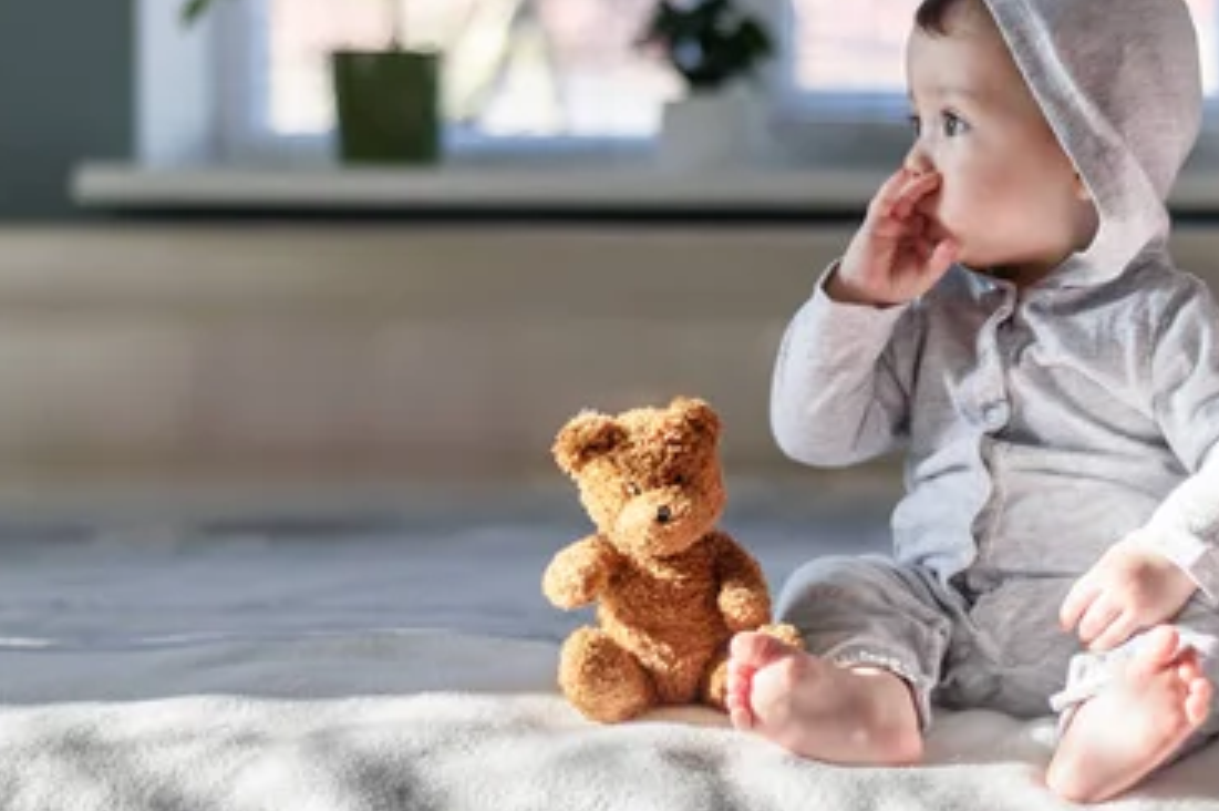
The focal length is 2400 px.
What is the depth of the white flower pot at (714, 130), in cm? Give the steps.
Edge pixels: (658, 136), (771, 136)
True size ~ 13.6 cm
Size in the image = 771 - 658 = 113 px
Depth = focal length * true size / size in the image = 2400 * 13.6 / 113 = 288.8 cm
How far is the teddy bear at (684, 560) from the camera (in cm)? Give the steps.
Edge pixels: (678, 398), (676, 706)
True size ~ 19.5 cm
Size in the image = sqrt((678 - 676)**2 + (706 - 398)**2) = 308 px
Depth = focal length * true size / size in the image = 2400 * 19.5 / 308 = 151.9 cm
